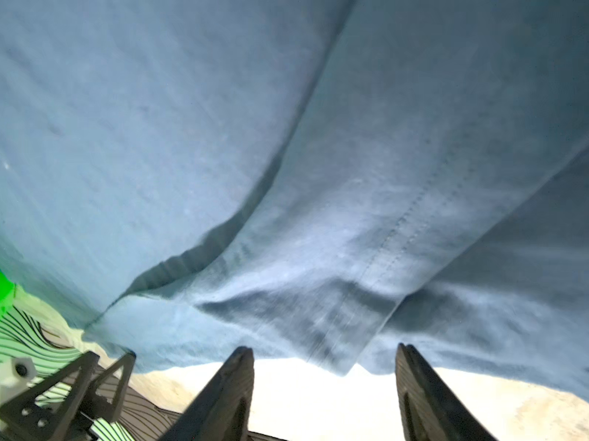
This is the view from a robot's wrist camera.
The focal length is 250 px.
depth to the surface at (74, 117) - 13cm
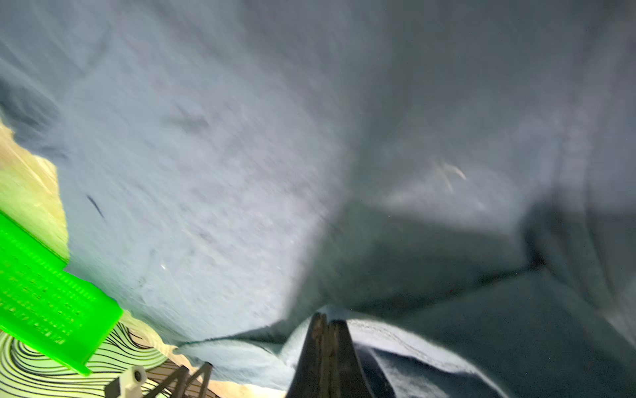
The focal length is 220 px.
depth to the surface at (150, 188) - 15cm
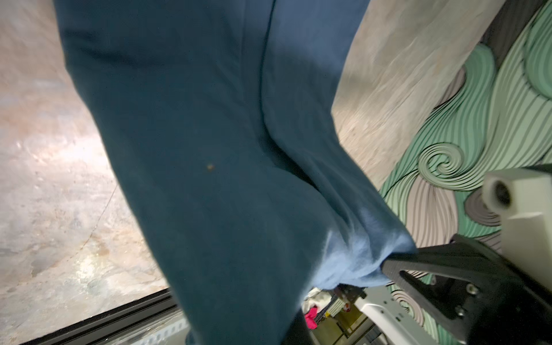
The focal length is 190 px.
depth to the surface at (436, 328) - 58cm
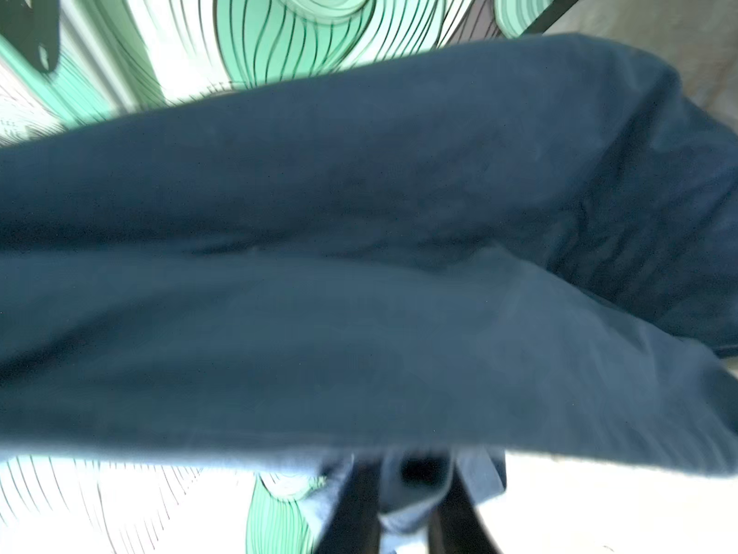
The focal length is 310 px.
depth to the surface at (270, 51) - 33cm
